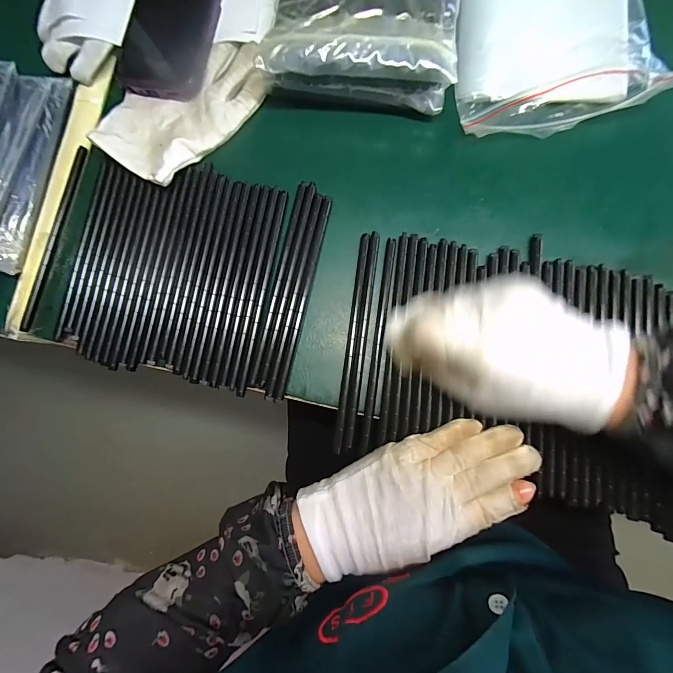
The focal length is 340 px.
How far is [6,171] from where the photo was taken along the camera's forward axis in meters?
0.29

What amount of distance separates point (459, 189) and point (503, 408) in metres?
0.19

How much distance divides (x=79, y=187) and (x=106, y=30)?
0.15 m

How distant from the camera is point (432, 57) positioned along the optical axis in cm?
25.0

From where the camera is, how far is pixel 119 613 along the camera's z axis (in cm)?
21.6

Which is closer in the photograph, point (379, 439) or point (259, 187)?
point (379, 439)

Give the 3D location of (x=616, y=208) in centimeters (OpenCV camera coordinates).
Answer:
(22.1, -10.1, 26.8)

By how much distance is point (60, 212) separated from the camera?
311 millimetres

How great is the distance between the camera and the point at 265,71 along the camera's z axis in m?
0.27

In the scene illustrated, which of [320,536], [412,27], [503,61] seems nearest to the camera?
[320,536]

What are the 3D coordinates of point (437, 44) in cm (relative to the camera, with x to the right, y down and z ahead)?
(7.5, -21.6, 25.2)

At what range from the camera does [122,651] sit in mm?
205

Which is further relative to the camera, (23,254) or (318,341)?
(23,254)

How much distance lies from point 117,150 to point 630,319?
0.43m

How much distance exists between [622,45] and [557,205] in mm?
116

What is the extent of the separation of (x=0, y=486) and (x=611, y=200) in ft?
5.70

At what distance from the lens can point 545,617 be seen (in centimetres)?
17.8

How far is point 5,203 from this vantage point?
0.954ft

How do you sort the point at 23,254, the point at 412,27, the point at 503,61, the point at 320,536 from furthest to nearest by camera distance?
1. the point at 23,254
2. the point at 503,61
3. the point at 412,27
4. the point at 320,536

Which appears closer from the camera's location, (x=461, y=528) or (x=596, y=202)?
(x=461, y=528)

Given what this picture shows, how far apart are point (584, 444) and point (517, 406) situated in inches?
3.60

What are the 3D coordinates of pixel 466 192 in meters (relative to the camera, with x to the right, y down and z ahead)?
(0.110, -0.122, 0.287)

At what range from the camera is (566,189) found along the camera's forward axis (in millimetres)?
273
